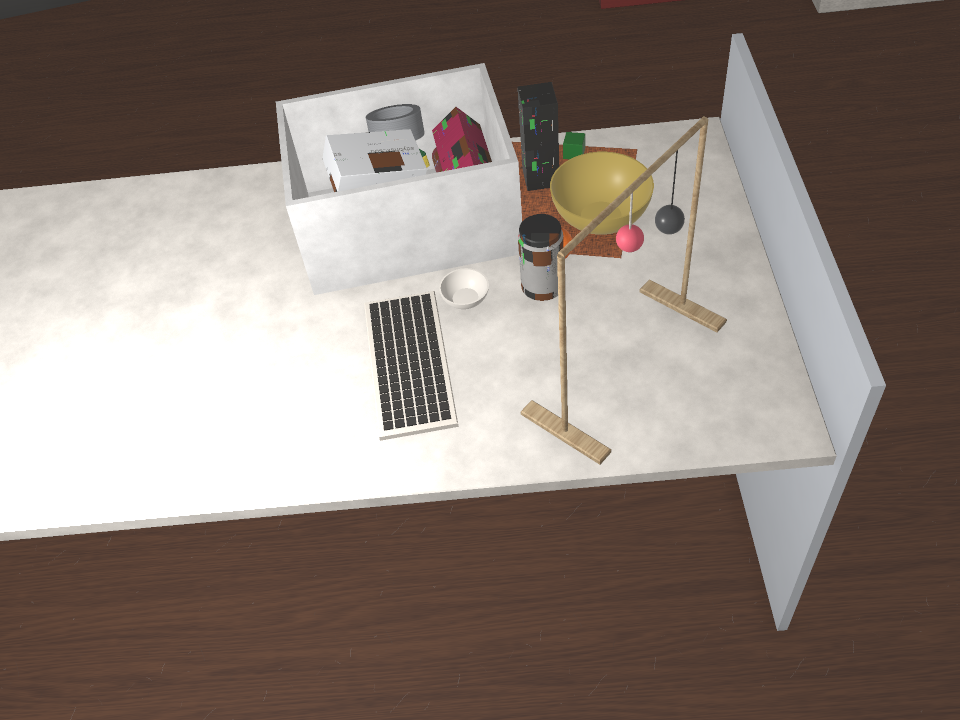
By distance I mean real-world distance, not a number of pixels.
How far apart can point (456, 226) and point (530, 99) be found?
11.11 inches

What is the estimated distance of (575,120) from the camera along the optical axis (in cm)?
306.8

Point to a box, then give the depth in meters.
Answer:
(538,134), 1.812 meters

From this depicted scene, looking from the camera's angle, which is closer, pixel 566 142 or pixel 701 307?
pixel 701 307

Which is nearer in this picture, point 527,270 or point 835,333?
point 835,333

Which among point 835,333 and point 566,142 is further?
point 566,142

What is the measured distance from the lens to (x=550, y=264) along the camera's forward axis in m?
1.654

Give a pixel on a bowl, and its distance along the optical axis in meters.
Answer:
(599, 188), 1.880 meters

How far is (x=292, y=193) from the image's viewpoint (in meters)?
1.648

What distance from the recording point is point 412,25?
348.9 cm

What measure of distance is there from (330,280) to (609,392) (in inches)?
21.88

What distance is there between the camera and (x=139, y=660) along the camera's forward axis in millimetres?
2044

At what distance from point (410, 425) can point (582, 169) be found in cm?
64.6

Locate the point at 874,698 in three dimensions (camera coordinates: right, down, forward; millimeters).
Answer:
(767, 658, 1870)

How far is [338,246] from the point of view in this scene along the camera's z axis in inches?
67.15

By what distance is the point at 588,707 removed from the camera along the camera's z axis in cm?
190.5

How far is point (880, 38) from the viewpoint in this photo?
320.8 cm

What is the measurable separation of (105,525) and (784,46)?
2688 mm

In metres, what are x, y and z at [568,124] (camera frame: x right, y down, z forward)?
(0.281, -0.749, 3.058)
